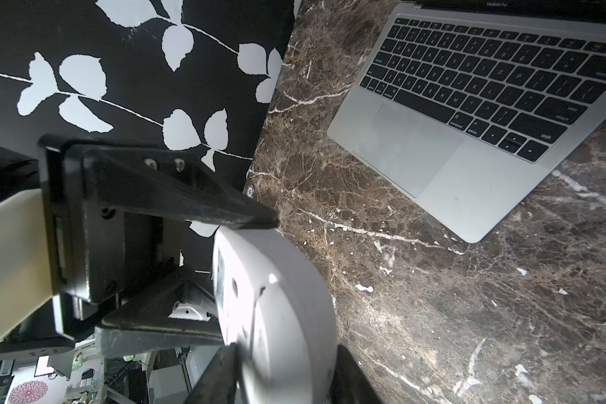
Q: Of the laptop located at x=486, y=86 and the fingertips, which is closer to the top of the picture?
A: the laptop located at x=486, y=86
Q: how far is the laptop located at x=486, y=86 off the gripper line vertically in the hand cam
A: up: 3.7 inches
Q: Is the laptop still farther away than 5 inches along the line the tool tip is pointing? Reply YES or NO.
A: YES
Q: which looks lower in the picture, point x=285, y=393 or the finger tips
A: point x=285, y=393
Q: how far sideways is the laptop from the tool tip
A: right: 9.4 inches
